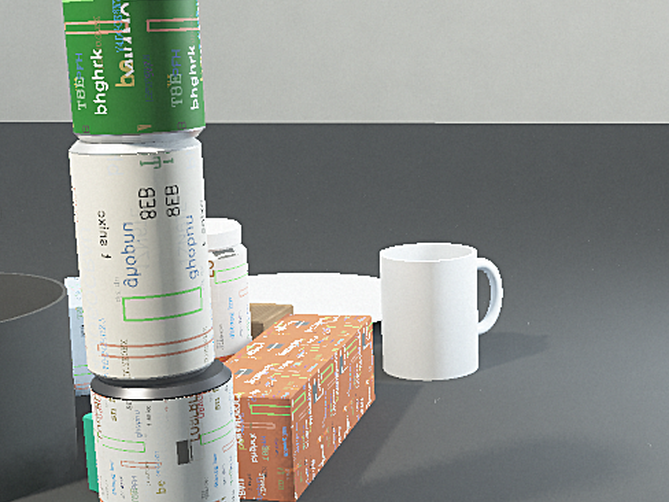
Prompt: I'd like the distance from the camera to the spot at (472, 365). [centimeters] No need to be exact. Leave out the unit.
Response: 100

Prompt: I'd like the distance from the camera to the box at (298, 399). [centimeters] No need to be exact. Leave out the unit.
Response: 75

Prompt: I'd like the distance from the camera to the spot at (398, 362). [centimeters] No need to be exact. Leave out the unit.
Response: 99

